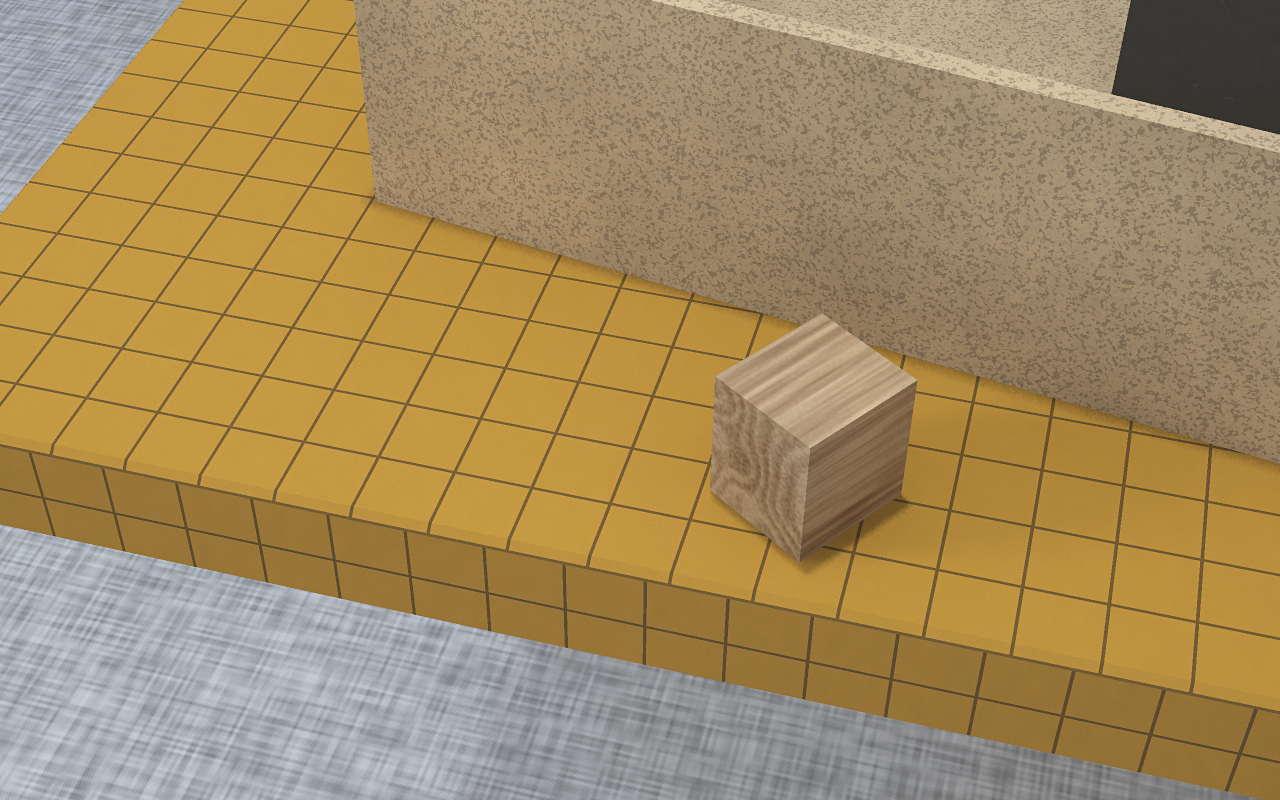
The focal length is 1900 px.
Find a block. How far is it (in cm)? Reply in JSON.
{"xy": [810, 435], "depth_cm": 36.3}
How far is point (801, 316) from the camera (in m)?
0.434
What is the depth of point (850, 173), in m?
0.403
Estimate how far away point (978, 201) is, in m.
0.394
